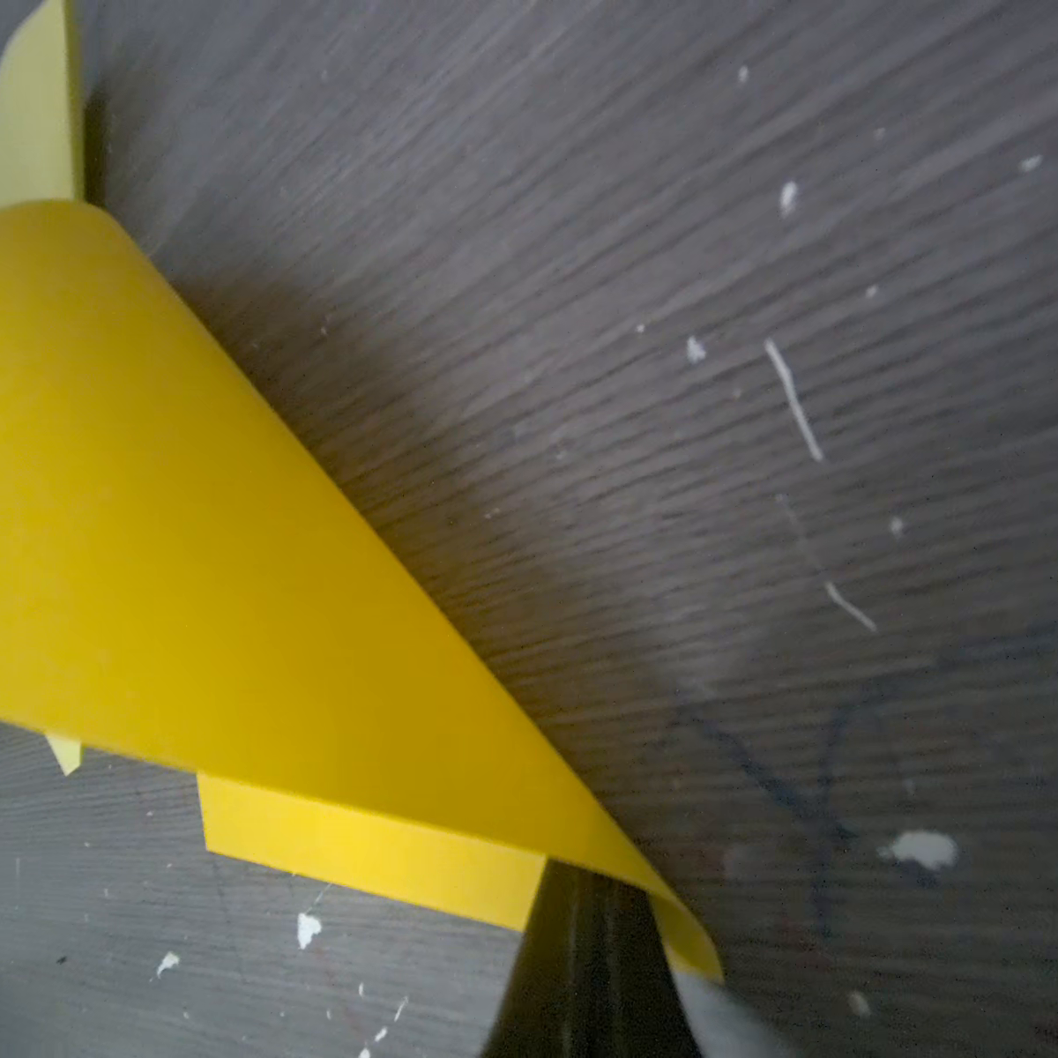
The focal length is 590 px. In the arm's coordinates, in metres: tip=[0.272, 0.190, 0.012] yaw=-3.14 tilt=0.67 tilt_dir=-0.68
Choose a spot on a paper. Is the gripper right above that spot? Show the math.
Paper: pixel (110, 503)
Where the gripper would land: (619, 859)
Error right in the image ~ -0.059 m
Error up in the image ~ 0.055 m
Image right, in the arm's axes = (cos(yaw), sin(yaw)) = (cos(-3.14), sin(-3.14)) = (-1.000, -0.002)
Image up, in the arm's axes = (-sin(yaw), cos(yaw)) = (0.002, -1.000)
Move = error right * image right + error up * image up = -0.059 * (-1.000, -0.002) + 0.055 * (0.002, -1.000) = (0.059, -0.055) m
Goal = tip + move = (0.272, 0.190) + (0.059, -0.055) = (0.331, 0.135) m
Length of the move = sqrt(0.059**2 + (-0.055)**2) = 0.081 m
Lined up (within 0.02 m)? 0.081 >= 0.02, so no
